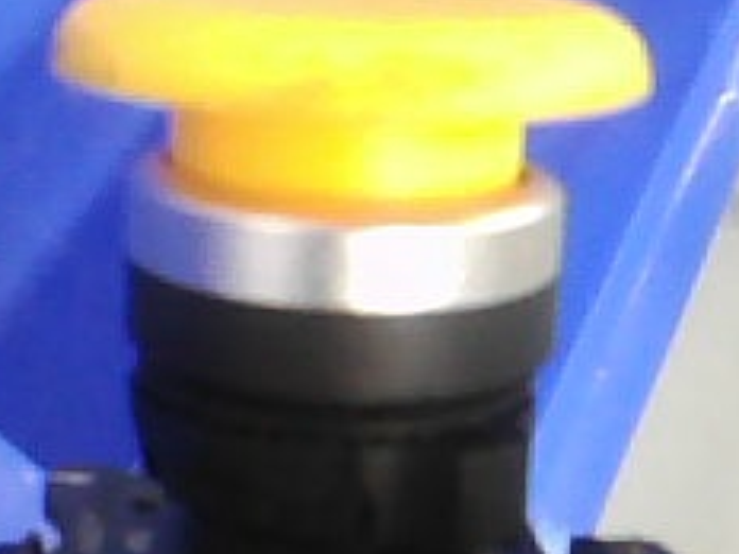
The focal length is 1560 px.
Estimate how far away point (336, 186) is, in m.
0.103
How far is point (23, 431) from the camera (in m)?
0.356
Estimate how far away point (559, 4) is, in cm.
10.6
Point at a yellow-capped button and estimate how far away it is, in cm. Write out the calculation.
Pixel: (323, 93)
Edges: (100, 90), (648, 90)
Span in pixels = 648 − 100 = 548 px
Actual span ≈ 3.6 cm
Distance from the camera = focal length × actual span / span in pixels = 1560 × 3.6 / 548 = 10.2 cm
